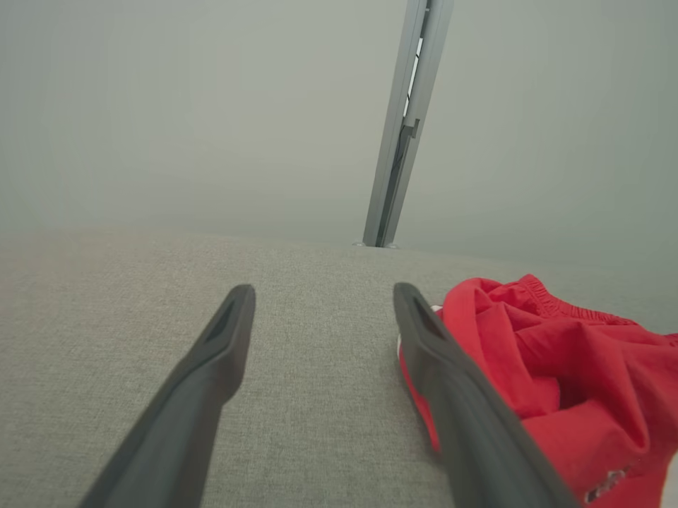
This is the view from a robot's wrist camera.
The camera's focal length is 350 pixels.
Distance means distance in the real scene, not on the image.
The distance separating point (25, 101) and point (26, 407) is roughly sixty-six centimetres.
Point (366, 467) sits nineteen centimetres from the camera.
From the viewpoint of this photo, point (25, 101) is fifty-nine centimetres away.
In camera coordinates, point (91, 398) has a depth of twenty centimetres.
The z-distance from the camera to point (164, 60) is fifty-eight centimetres.
